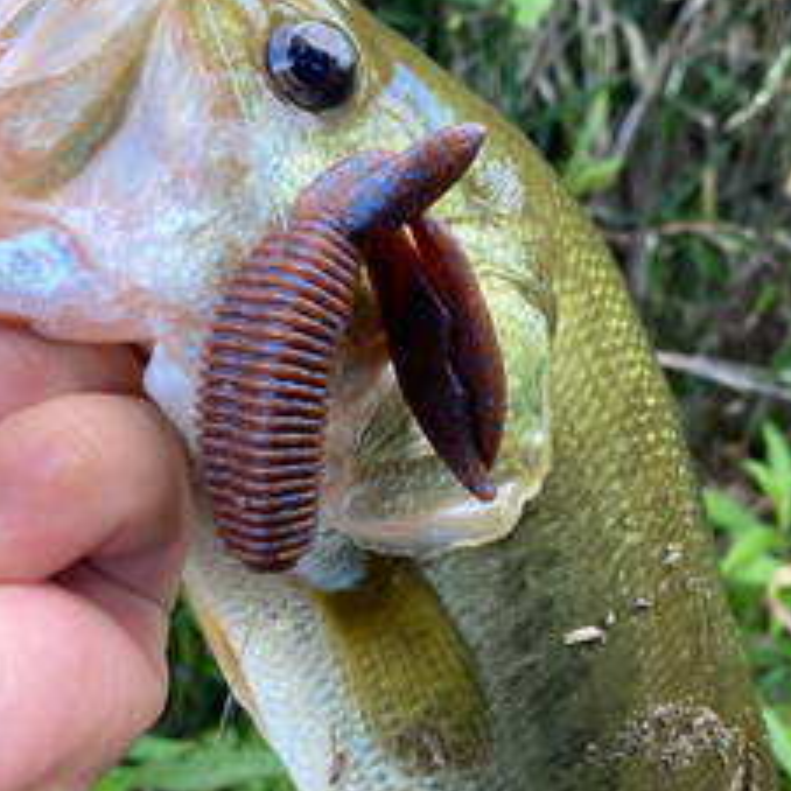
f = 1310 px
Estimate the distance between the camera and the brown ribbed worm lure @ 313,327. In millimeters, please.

206 mm.

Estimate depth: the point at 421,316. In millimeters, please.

226 mm.

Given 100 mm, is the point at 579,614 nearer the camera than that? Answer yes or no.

No.

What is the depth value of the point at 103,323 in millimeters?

226 mm.

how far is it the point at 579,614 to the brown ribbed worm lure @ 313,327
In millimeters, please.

95 mm.

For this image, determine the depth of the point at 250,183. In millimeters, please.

225 mm.

